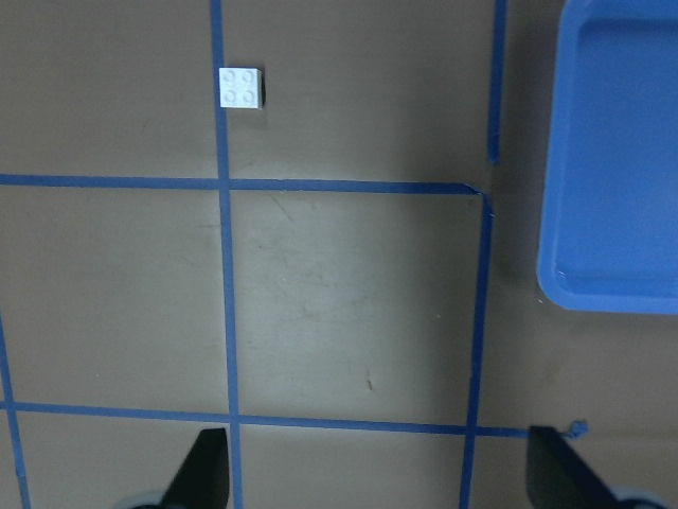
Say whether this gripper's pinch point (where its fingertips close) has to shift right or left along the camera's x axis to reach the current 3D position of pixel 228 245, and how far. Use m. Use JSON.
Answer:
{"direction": "left", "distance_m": 0.120}

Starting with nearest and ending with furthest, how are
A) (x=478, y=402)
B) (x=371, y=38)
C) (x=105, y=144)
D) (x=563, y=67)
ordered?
(x=563, y=67)
(x=371, y=38)
(x=105, y=144)
(x=478, y=402)

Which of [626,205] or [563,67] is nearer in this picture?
[563,67]

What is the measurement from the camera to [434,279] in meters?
0.461

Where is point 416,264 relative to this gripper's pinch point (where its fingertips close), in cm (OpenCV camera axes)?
(5.8, -5.0, 29.8)

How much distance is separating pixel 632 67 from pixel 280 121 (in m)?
0.301

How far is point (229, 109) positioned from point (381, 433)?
0.347 meters

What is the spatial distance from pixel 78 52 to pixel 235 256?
225mm

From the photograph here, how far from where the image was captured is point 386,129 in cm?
43.2

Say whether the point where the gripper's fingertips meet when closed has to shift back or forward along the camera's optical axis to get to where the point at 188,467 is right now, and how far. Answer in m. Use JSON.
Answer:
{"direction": "back", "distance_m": 0.040}

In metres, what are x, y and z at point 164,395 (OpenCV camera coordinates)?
(-0.183, 0.143, 0.507)

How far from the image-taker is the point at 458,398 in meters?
0.487

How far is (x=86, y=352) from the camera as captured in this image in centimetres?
50.1

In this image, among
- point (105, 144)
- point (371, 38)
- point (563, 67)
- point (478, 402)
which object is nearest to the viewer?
point (563, 67)

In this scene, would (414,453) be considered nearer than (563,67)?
No

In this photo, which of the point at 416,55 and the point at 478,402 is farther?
the point at 478,402

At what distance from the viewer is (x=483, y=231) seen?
447mm

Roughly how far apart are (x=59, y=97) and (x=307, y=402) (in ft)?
1.214

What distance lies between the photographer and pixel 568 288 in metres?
0.431

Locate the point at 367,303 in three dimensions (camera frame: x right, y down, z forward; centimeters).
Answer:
(2.4, 4.5, 47.1)

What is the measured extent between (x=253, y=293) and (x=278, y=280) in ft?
0.090

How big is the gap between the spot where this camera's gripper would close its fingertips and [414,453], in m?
0.378

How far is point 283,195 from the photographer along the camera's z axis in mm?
452

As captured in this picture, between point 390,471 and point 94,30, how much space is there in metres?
0.505

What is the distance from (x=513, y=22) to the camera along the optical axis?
0.406 m

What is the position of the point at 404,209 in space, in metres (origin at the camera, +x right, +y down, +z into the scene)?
(0.057, -0.043, 0.448)

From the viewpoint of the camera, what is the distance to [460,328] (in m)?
0.471
